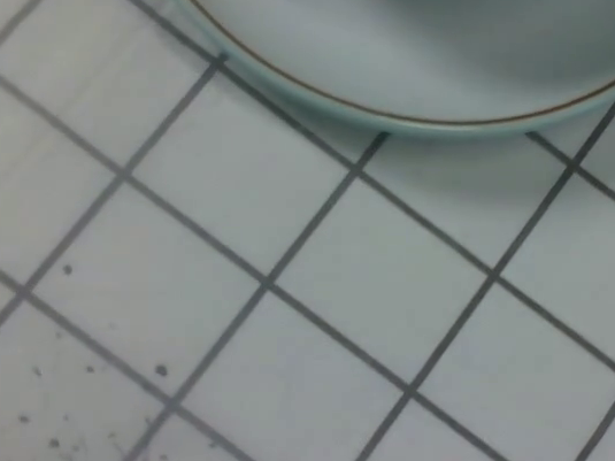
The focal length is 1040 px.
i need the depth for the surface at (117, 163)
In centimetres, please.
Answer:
28.1 cm
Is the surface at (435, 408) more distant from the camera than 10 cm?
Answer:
yep
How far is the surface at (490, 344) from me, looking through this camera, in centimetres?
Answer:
27.8 cm
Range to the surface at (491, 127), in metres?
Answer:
0.270 m
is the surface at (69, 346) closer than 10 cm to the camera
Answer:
nope
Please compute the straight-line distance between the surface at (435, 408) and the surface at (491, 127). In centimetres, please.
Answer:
7.6 cm
